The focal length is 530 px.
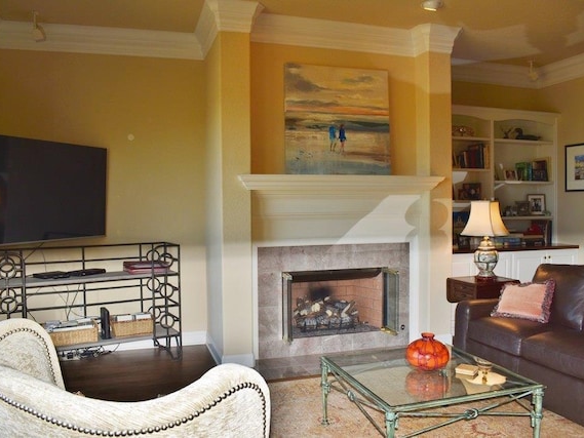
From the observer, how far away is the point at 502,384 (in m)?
2.52

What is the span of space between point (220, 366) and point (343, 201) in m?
3.27

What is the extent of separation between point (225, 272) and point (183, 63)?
6.31ft

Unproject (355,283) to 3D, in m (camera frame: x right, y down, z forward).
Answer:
(0.58, 0.59, 4.76)

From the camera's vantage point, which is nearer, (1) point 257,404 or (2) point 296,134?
(1) point 257,404

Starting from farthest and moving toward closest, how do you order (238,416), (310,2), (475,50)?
(475,50)
(310,2)
(238,416)

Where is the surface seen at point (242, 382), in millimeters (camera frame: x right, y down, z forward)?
(-115, 380, 1222)

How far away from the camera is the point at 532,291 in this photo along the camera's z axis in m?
3.62

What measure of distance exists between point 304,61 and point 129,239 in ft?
6.99

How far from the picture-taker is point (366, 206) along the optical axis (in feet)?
14.7

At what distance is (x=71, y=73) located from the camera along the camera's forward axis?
172 inches

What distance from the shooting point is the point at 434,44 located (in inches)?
180

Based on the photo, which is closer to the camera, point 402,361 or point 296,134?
point 402,361

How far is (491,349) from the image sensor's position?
3494 millimetres

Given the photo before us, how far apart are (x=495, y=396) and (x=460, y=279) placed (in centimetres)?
213

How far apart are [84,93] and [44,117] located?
0.37 meters

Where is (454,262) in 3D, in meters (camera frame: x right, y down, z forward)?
(1.49, 0.40, 4.82)

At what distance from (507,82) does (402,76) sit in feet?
5.90

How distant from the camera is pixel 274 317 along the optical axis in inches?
172

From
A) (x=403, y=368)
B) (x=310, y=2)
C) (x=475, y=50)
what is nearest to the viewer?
(x=403, y=368)

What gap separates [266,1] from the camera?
3.86 m

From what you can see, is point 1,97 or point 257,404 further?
point 1,97

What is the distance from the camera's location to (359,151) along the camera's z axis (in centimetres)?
451
